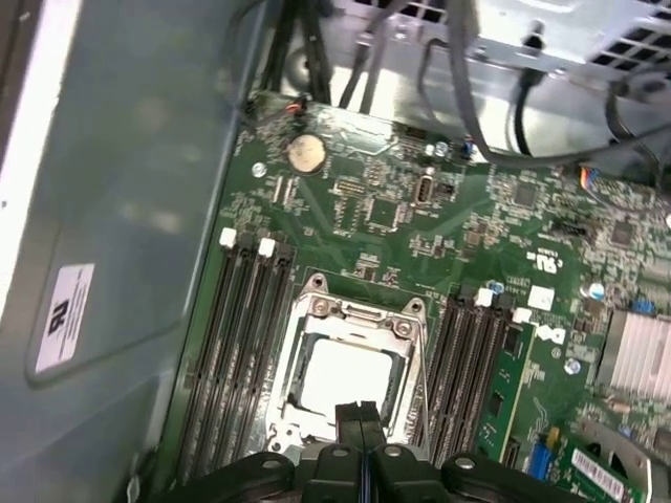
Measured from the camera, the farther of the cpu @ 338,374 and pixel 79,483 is the cpu @ 338,374.
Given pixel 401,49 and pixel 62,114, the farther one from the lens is pixel 401,49.
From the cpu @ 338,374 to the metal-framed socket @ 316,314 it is 3.4 cm.
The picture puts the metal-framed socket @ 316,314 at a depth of 22.3 cm.
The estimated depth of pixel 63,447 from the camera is 13.6 cm.
